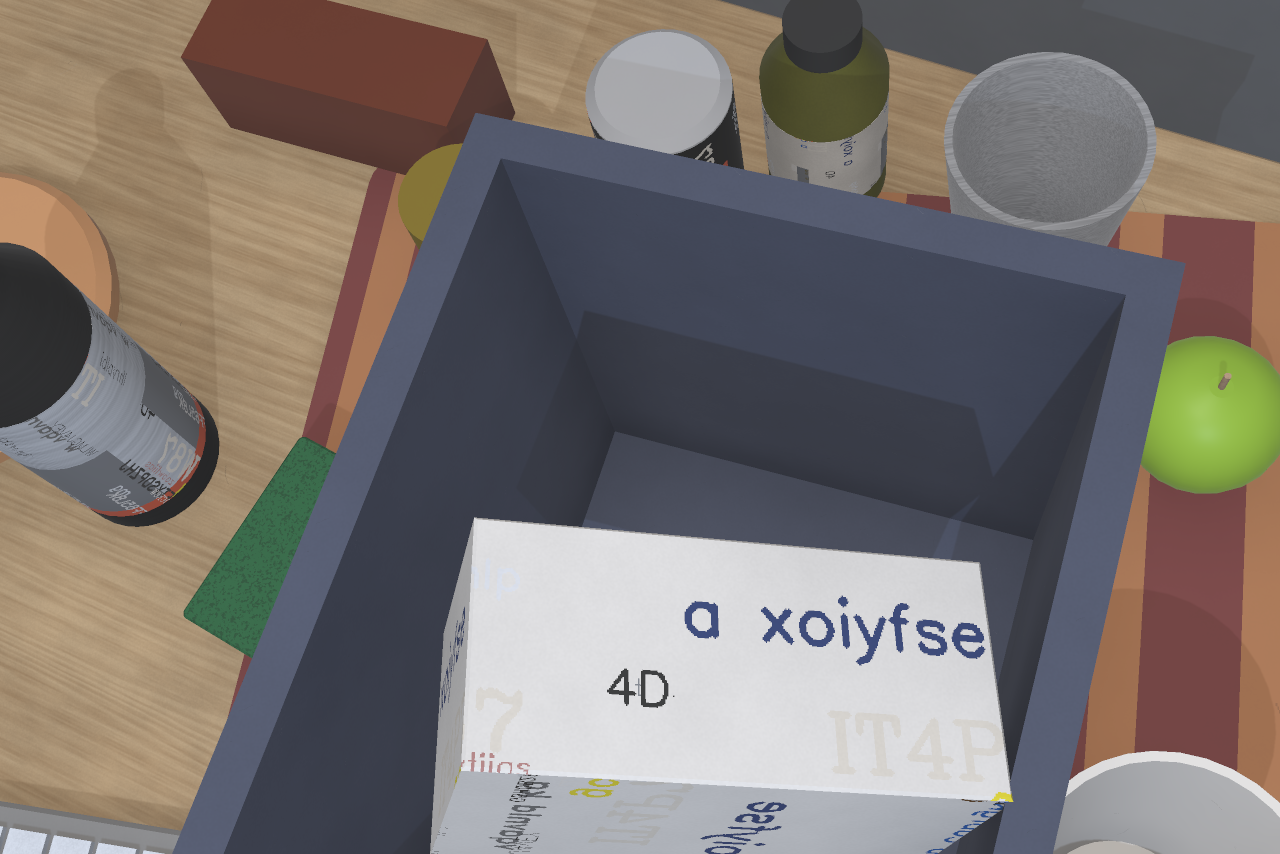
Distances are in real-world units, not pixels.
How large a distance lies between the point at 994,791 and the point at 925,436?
19.5 centimetres

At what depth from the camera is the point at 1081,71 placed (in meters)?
0.545

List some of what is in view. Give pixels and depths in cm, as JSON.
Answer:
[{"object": "block", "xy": [344, 78], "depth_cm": 64.1}, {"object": "cup", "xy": [1049, 146], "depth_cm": 58.7}]

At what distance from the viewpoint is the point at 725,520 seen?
60.3 centimetres

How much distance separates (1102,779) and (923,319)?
0.155 m

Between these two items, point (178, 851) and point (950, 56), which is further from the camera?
point (950, 56)

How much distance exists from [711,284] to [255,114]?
0.319 meters

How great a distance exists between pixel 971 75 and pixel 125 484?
406 mm

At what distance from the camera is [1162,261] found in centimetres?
38.4

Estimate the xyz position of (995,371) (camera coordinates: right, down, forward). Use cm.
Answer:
(10.8, -1.7, 45.0)

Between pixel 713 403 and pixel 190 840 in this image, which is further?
pixel 713 403

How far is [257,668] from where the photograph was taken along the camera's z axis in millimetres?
377

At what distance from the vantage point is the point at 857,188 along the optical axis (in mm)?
627

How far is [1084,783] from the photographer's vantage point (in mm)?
454

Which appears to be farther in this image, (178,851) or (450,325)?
(450,325)

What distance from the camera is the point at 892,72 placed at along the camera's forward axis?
0.674 meters

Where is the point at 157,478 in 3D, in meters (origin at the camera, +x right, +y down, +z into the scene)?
(-0.199, 0.021, 0.611)

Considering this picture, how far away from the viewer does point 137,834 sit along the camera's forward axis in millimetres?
577
